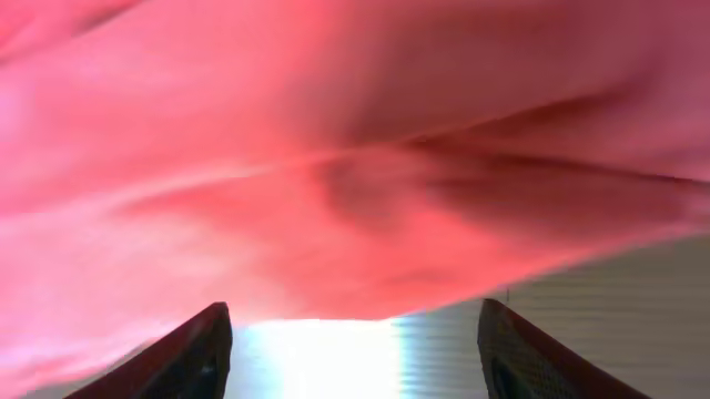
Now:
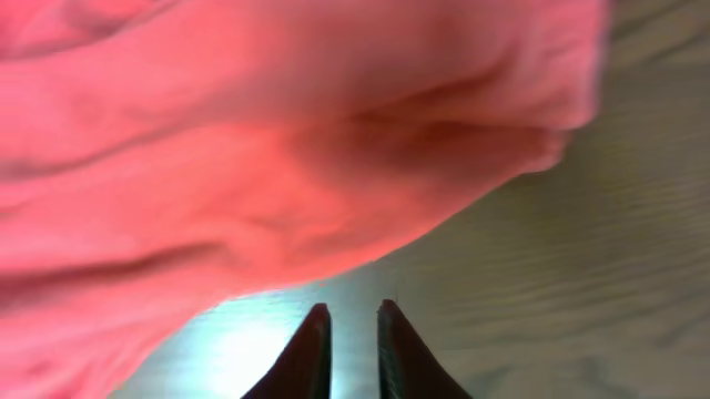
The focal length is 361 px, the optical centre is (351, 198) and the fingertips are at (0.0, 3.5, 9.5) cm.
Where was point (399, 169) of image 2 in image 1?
[462, 217]
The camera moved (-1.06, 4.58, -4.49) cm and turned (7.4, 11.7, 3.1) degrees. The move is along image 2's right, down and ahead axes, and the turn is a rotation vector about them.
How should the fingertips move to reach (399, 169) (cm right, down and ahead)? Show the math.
In image 1: (462, 217)
Lens distortion: small
With the camera's turn undone = (462, 217) rotated by (-7.4, -11.7, -3.1) degrees = (388, 259)
Disparity in y = 259 - 169 = 90 px
Pixels from centre = 259 - 198 = 61 px
Depth = (focal length * move down - pixels from centre * move ahead) / disparity = (361 * 4.58 - 61 * (-4.49)) / 90 = (1653.38 - (-273.89)) / 90 = 1927.27 / 90 = 21.4 cm
Right of the camera = (x - centre x) * depth / focal length = (399 - 351) * 21.4 / 361 = 2.8 cm
Down from the camera = (y - centre y) * depth / focal length = (169 - 198) * 21.4 / 361 = -1.7 cm
From the fingertips = (right, down, depth) - fingertips = (2.8, -1.7, 21.4) - (0.0, 3.5, 9.5) = (2.8, -5.2, 11.9) cm
Between the fingers? no
